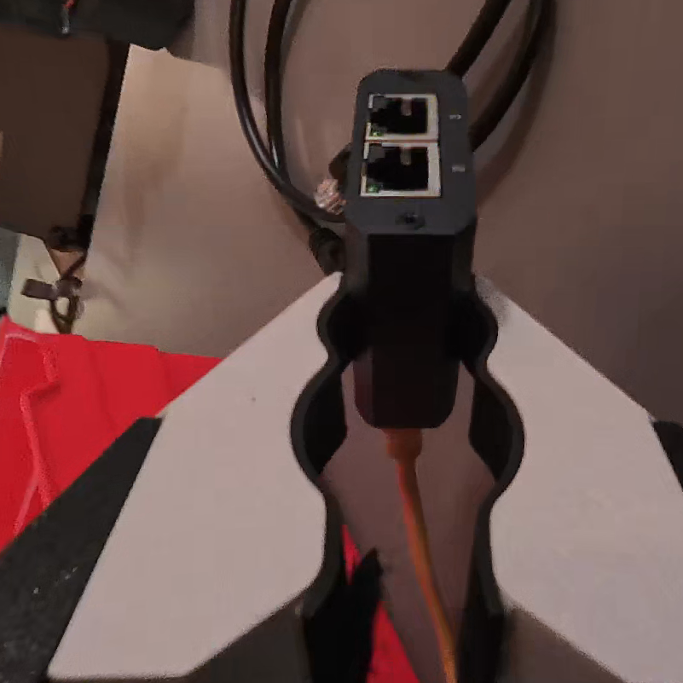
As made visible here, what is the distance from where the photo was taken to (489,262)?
0.204 metres

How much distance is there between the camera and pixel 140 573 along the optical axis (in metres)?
0.075

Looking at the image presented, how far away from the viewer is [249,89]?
32.3 cm

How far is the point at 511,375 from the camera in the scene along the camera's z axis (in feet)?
0.333

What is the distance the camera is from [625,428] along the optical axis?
3.55 inches
